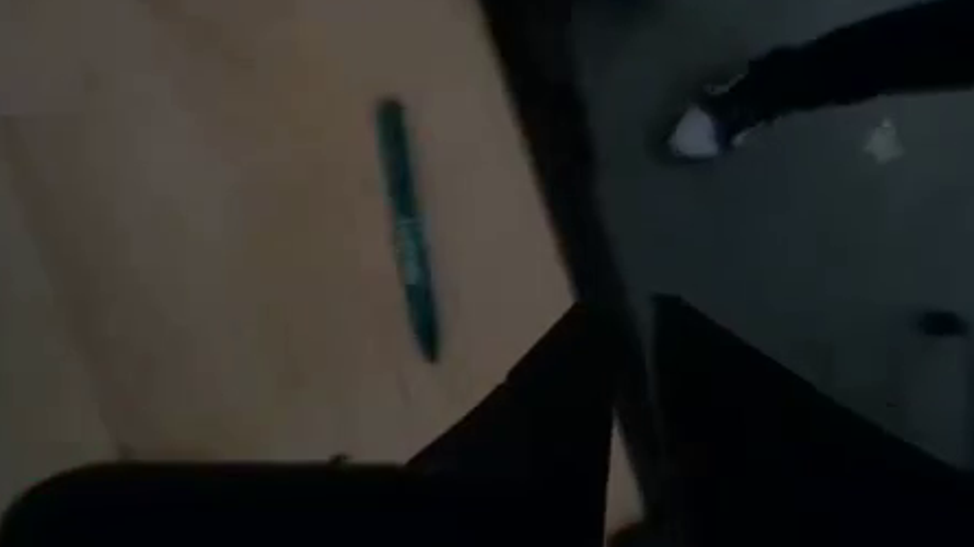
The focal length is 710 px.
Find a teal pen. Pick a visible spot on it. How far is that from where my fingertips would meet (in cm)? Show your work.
Where the fingertips would meet: pixel (641, 336), depth ≈ 11.0 cm
Teal pen: pixel (406, 228), depth ≈ 25.1 cm
Ahead = object depth − fingertip depth = 25.1 − 11.0 = 14.1 cm
Right of the fingertips ≈ -7.0 cm
Down from the fingertips ≈ -1.3 cm
Distance = √(ahead² + right² + down²) = √(14.1² + (-7.0)² + (-1.3)²) = 15.8 cm
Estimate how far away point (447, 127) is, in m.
0.259
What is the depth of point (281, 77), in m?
0.237
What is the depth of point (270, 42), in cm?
23.6
